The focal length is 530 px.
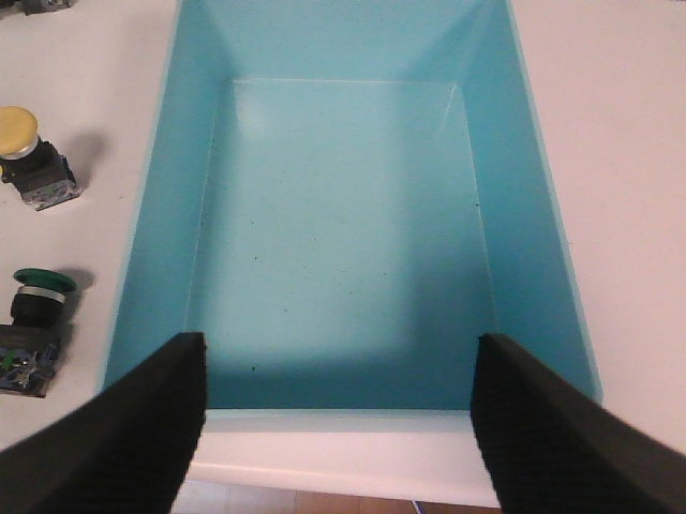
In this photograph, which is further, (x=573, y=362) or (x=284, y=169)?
(x=284, y=169)

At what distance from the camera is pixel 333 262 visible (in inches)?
15.10

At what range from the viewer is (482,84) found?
417 mm

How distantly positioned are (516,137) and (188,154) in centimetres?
22.3

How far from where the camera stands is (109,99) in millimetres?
451

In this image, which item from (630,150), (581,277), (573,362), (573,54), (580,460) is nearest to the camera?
(580,460)

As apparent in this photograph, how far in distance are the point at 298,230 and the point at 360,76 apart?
16.0 centimetres

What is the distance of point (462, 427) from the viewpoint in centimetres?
33.2

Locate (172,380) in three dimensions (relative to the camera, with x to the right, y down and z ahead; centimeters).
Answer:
(-3.0, 2.4, 9.4)

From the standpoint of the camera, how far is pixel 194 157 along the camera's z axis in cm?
38.7

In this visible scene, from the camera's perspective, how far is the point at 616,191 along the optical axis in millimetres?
431

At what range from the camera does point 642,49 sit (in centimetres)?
50.6

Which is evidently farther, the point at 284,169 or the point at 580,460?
the point at 284,169

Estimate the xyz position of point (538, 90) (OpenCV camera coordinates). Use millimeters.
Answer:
(179, -138, 476)

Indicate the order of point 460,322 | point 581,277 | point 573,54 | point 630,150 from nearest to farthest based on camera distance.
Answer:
point 460,322
point 581,277
point 630,150
point 573,54

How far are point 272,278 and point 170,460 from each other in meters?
0.282

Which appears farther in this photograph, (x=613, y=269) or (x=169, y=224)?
(x=613, y=269)

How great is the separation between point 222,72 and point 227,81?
0.034ft

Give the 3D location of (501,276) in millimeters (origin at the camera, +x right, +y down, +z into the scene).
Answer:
(113, 23, 369)

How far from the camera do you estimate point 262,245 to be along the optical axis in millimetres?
387

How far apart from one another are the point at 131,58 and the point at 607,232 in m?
0.426

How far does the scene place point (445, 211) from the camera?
41.0 centimetres

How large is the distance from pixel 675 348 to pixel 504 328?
4.90 inches
